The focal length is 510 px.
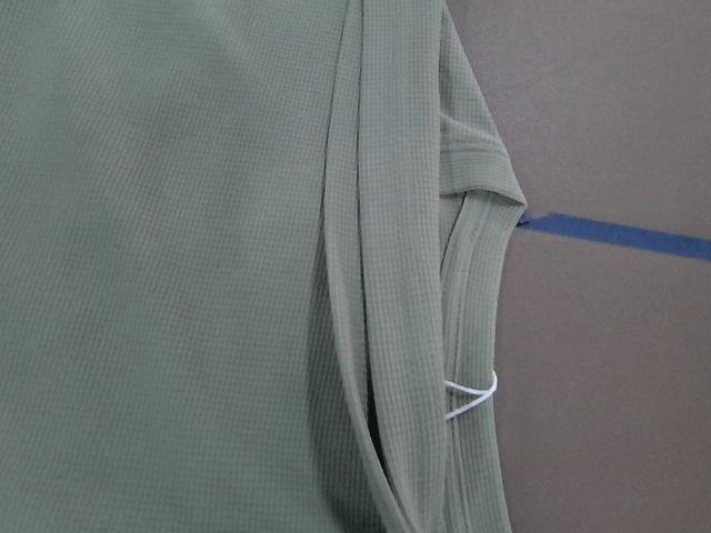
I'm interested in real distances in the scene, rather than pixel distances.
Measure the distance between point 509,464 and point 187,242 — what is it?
0.15 metres

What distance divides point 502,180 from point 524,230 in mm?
24

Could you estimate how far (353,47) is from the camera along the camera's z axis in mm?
238

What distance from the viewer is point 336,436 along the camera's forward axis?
0.18m

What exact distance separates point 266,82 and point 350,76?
0.04 m

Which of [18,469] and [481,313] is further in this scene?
[481,313]

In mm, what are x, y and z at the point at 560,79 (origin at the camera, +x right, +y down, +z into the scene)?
(98, -89, 247)

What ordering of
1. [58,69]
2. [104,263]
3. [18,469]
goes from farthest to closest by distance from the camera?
[58,69] → [104,263] → [18,469]

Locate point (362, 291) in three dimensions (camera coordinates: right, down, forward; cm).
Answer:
(0.2, 1.1, 20.3)

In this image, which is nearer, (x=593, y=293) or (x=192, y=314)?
(x=192, y=314)

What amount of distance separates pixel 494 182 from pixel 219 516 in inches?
6.58

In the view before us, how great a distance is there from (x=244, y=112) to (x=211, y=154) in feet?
0.08

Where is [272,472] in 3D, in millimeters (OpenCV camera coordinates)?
(-29, 72, 178)

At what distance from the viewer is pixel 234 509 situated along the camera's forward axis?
174 millimetres

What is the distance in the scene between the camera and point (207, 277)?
0.645 feet

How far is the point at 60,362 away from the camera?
181 mm

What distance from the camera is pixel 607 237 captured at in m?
0.23

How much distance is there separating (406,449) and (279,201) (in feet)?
0.35

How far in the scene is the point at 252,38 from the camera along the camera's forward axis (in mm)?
232

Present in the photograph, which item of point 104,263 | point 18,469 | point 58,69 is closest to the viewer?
point 18,469

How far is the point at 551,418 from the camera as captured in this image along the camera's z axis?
0.20m

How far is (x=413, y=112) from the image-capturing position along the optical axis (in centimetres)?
22.1
